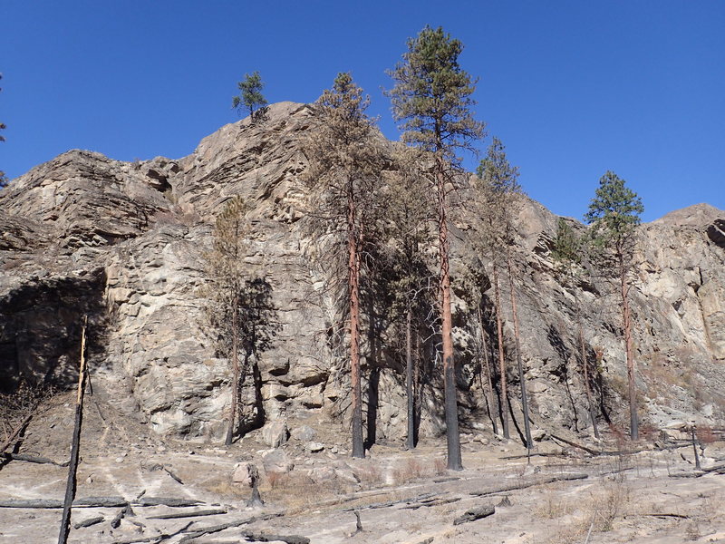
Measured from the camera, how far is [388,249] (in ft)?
85.3

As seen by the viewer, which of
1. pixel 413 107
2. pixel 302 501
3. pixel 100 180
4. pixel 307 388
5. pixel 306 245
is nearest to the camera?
pixel 302 501

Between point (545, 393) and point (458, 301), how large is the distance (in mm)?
8145

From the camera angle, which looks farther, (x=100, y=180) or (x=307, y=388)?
(x=100, y=180)

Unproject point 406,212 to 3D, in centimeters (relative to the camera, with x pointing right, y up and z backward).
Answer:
(237, 321, -2567)

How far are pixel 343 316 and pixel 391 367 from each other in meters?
3.75

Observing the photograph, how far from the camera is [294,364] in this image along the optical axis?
80.7 feet

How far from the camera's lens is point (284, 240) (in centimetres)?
2952

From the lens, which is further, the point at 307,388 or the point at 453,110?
the point at 307,388

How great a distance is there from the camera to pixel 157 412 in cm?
2188

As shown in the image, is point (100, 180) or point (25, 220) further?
point (100, 180)

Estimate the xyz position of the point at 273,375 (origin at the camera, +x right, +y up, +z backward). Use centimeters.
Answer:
(-455, -529, -2425)

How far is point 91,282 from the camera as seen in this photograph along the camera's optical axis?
86.6 feet

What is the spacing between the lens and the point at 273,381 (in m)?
24.1

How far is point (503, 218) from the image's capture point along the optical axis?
92.4 ft

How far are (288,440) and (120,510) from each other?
10.1 meters

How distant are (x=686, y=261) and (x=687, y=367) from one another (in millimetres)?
14841

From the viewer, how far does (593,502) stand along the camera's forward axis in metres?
9.54

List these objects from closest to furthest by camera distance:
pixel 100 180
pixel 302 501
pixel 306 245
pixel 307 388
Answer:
pixel 302 501, pixel 307 388, pixel 306 245, pixel 100 180

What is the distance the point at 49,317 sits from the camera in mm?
24016

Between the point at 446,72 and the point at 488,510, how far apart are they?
17.1 metres

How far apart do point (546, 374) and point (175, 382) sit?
2277cm

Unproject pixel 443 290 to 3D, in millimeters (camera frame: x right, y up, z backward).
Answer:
(3319, -760, -19453)
